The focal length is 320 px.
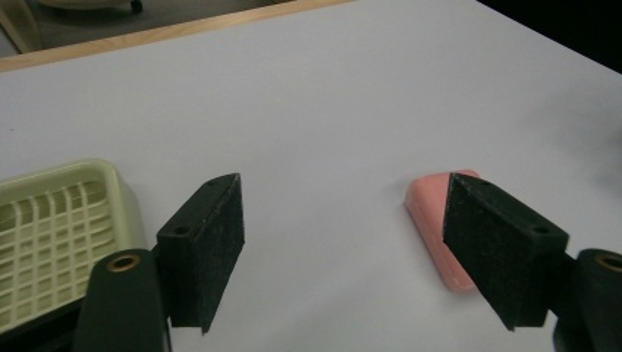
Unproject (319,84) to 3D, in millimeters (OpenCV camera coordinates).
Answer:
(8, -94, 325)

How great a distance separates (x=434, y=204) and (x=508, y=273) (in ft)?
0.45

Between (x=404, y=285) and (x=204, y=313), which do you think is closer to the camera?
(x=204, y=313)

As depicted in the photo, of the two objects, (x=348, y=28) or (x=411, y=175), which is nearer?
(x=411, y=175)

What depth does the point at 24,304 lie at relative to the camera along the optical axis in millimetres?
164

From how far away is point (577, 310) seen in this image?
0.198ft

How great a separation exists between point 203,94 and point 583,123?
1.229ft

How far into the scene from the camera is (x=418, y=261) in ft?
0.69

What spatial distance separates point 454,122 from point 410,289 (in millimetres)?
177

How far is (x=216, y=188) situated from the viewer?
0.09 metres

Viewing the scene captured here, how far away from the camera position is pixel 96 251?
18.5 centimetres

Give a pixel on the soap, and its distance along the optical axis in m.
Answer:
(432,220), 0.203 m

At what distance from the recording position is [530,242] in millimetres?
67

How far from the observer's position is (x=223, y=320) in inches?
7.10

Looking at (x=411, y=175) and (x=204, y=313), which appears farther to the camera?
(x=411, y=175)

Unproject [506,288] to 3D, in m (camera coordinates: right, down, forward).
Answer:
(0.046, 0.026, 0.075)

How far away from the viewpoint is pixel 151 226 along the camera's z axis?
0.696 feet

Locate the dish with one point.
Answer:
[52,236]

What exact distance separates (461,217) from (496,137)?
24.2 centimetres
